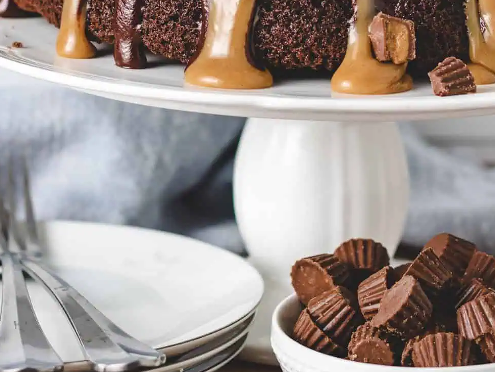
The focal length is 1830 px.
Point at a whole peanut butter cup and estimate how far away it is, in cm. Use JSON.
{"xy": [483, 315], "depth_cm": 65.4}
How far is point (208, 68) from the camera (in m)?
0.691
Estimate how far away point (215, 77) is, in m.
0.689
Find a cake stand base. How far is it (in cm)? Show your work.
Pixel: (313, 197)
Endpoints: (245, 356), (372, 122)
Span in pixels = √((372 − 245)² + (356 − 122)²) = 266 px
Physical span ≈ 11.5 cm
Distance = focal length × physical span / span in pixels = 1830 × 11.5 / 266 = 79.1 cm
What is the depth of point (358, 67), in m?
0.685
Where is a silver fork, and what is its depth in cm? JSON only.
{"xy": [73, 304], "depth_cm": 70.7}
